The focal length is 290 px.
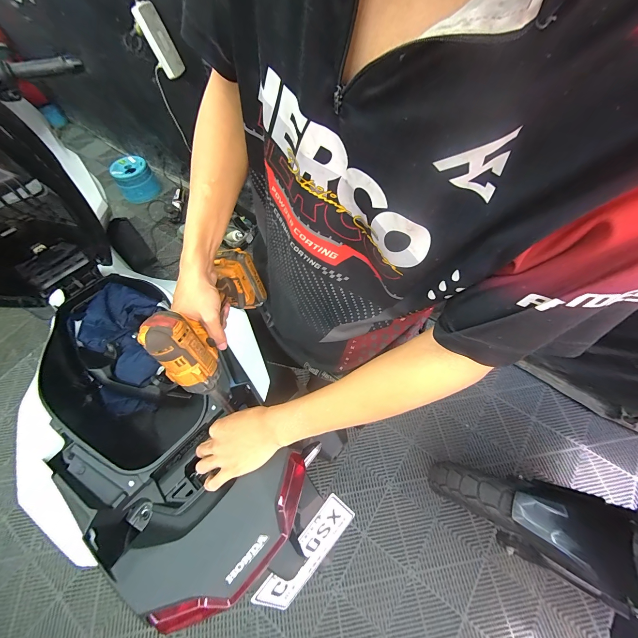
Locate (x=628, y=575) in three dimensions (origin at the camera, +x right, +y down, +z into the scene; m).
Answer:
(0.688, 0.571, 0.640)

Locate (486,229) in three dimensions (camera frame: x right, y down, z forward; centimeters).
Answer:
(11.7, -6.3, 20.1)

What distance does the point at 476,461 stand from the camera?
3.947ft

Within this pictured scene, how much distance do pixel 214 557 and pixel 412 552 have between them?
3.342ft

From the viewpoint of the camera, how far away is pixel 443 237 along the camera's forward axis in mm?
225

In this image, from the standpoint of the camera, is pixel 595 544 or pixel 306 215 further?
pixel 595 544

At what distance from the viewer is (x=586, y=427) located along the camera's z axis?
48.59 inches

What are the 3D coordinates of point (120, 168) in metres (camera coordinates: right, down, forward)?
(-1.293, -0.983, 1.877)

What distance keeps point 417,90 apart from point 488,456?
1.428 meters

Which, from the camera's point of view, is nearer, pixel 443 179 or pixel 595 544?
pixel 443 179

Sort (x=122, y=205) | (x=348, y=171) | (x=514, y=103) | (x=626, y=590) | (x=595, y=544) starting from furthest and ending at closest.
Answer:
(x=122, y=205) > (x=595, y=544) > (x=626, y=590) > (x=348, y=171) > (x=514, y=103)

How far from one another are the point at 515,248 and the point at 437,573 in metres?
1.318

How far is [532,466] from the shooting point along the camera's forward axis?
1189mm

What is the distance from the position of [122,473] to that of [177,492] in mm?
102

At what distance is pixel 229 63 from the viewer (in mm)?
323

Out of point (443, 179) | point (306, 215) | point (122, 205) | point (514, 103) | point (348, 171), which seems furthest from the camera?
point (122, 205)

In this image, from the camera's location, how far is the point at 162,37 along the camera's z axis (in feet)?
3.671

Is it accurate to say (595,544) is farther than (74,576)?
No

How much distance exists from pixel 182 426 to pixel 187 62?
4.869 ft

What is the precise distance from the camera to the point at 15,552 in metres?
1.092

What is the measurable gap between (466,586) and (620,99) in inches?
55.53

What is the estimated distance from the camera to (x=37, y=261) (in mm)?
797

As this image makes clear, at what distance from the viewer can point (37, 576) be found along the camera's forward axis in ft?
3.467
